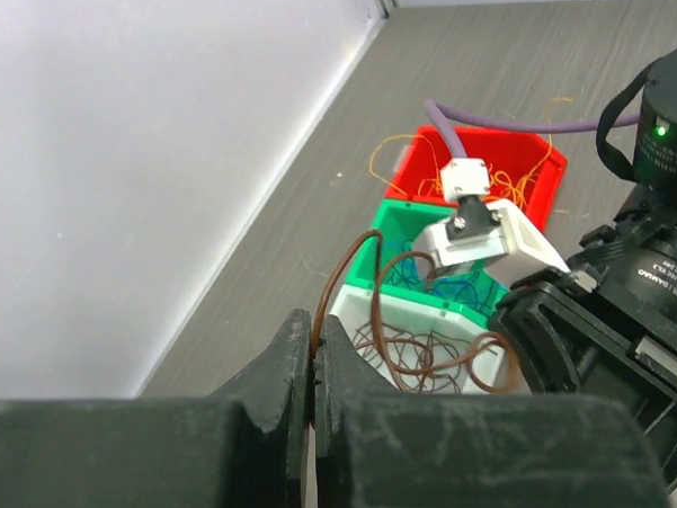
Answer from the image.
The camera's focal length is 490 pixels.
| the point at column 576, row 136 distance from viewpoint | 63.4 cm |
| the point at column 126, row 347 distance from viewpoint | 69.5 cm |
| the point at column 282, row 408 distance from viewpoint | 7.4 cm |
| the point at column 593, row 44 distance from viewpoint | 70.1 cm |
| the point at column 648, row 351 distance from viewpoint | 22.0 cm |
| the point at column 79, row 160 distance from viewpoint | 58.2 cm |
